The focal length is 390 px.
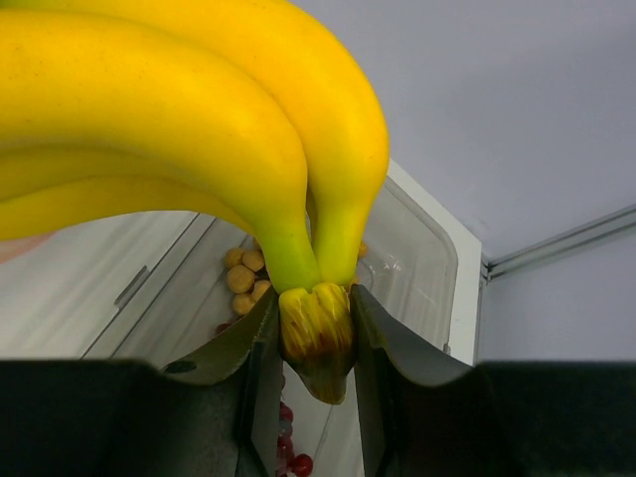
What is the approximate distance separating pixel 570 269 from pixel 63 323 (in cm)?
73.7

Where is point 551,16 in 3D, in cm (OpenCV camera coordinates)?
(28.8, -28.4, 48.3)

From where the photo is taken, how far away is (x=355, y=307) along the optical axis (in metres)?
0.122

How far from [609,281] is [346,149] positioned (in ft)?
2.184

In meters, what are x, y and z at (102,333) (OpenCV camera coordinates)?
(-0.187, 0.077, 0.329)

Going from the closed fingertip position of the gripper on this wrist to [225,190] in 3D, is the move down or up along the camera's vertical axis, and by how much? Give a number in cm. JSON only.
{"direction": "up", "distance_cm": 3.4}

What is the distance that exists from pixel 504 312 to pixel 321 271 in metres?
0.703

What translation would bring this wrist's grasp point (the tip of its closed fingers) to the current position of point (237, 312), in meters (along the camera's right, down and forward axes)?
(-0.086, 0.053, 0.255)

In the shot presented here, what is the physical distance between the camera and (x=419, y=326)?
1.607 feet

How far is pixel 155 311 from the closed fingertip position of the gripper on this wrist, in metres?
0.265

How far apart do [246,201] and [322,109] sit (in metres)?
0.034

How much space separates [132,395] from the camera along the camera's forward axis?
0.033 meters

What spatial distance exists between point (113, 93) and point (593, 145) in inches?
26.63

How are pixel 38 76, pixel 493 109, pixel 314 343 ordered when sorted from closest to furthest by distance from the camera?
pixel 38 76, pixel 314 343, pixel 493 109

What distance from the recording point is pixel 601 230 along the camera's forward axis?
65.2 centimetres

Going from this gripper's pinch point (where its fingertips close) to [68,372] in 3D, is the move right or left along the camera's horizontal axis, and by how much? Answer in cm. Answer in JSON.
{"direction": "left", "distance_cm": 2.1}

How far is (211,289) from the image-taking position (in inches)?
15.81

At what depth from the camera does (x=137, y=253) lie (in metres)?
0.373

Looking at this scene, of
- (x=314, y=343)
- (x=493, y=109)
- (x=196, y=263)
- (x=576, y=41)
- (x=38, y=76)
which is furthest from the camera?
(x=493, y=109)

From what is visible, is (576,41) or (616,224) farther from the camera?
(616,224)

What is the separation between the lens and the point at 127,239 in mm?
372

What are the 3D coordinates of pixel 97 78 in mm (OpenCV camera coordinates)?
(-53, -39, 91)

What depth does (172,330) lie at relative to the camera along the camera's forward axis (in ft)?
1.190

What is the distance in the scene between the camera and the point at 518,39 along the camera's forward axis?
0.512 m

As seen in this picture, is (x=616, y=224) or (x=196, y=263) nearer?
(x=196, y=263)

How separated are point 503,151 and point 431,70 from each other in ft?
0.592

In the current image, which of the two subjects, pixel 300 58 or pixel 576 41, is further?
pixel 576 41
